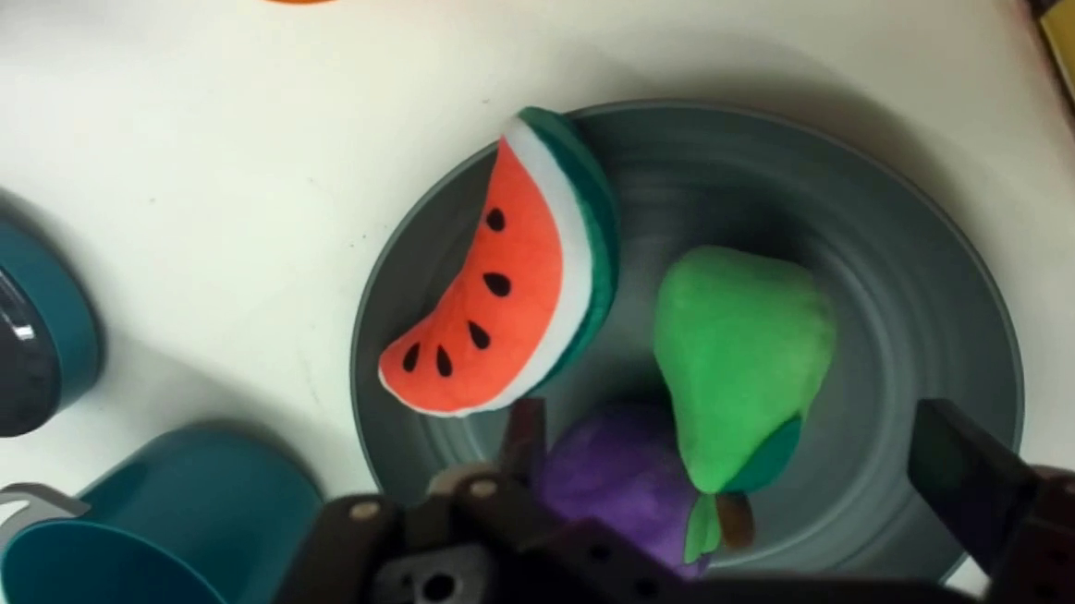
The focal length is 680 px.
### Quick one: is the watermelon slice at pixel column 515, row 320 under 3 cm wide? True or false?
false

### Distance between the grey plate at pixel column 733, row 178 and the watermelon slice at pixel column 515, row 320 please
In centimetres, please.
8.8 cm

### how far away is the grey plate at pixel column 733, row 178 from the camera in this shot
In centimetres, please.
23.0 cm

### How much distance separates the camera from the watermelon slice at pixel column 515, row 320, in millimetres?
218 mm

